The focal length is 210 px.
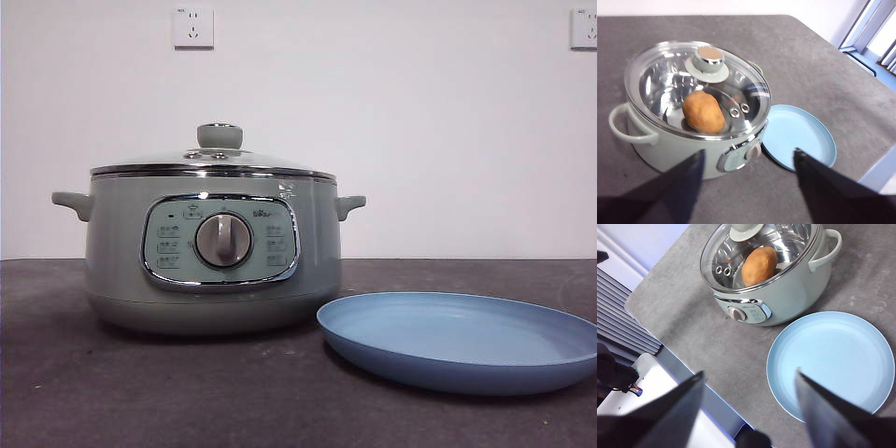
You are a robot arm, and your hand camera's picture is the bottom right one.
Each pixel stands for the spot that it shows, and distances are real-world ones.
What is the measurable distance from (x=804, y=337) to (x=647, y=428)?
367mm

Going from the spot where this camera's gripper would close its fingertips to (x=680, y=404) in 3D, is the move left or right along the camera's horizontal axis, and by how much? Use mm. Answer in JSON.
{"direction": "left", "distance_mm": 31}

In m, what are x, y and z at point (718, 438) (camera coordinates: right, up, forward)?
(-0.061, -0.199, 0.408)

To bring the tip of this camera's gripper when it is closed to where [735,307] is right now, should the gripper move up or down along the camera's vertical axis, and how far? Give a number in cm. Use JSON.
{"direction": "up", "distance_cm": 7.8}

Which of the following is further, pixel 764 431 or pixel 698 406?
pixel 764 431

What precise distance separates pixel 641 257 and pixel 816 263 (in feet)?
4.62

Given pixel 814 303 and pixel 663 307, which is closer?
pixel 814 303

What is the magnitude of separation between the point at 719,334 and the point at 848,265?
1.067 ft

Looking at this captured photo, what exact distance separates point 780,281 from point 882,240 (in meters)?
0.27

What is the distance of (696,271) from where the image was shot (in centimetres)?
68.4

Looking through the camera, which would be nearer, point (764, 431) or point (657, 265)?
point (764, 431)

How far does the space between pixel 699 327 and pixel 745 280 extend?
0.20 meters

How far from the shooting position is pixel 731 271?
0.49 meters

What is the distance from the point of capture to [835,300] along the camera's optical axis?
16.59 inches

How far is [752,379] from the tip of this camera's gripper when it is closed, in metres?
0.30

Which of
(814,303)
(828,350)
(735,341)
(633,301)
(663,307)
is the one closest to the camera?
(828,350)

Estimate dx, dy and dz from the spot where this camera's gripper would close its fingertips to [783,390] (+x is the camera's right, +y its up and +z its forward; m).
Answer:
(0.059, -0.073, 0.243)

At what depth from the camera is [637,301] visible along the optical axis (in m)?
0.76

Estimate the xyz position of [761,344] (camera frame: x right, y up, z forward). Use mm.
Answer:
(24, -19, 452)

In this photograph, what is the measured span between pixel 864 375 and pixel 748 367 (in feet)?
0.69

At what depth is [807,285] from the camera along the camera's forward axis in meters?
0.37

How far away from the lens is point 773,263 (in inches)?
16.71

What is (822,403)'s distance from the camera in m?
0.10

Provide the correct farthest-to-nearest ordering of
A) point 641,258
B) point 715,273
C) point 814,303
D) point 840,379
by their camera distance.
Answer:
point 641,258 → point 715,273 → point 814,303 → point 840,379

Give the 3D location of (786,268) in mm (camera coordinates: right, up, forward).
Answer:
(57, 105, 330)

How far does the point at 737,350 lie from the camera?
0.47 metres

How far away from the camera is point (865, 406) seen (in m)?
0.31
